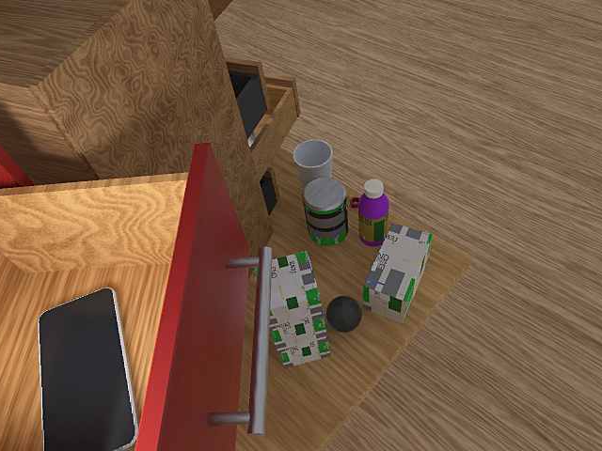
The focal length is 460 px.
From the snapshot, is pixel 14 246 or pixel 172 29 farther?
pixel 172 29

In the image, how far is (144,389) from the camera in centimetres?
37.2

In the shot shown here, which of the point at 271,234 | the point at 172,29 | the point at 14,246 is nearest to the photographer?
the point at 14,246

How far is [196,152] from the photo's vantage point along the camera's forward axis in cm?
32.6

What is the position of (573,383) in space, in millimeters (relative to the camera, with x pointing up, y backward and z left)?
(-452, -1322, -777)

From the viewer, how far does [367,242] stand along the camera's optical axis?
0.818 meters

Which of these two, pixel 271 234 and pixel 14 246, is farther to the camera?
pixel 271 234

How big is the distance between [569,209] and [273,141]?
1.339 metres

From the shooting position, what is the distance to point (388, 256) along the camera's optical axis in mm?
717

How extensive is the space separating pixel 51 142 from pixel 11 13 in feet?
0.445

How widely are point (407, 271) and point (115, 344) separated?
17.52 inches

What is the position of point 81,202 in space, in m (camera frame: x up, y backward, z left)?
(0.019, -0.369, 0.177)

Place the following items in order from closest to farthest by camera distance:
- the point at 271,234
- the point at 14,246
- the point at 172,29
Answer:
the point at 14,246 → the point at 172,29 → the point at 271,234

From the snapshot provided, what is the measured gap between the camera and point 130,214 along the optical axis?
38.2cm

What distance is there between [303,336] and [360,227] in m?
0.245

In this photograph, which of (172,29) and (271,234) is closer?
(172,29)

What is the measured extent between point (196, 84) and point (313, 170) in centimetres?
32.0

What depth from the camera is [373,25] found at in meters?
2.535

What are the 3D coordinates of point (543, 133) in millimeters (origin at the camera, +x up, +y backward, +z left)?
(378, -1909, -999)

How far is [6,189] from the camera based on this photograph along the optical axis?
0.366m

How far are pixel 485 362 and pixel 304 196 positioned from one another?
3.101 ft

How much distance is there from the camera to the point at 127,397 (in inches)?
14.21

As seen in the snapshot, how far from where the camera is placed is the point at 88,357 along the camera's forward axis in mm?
385
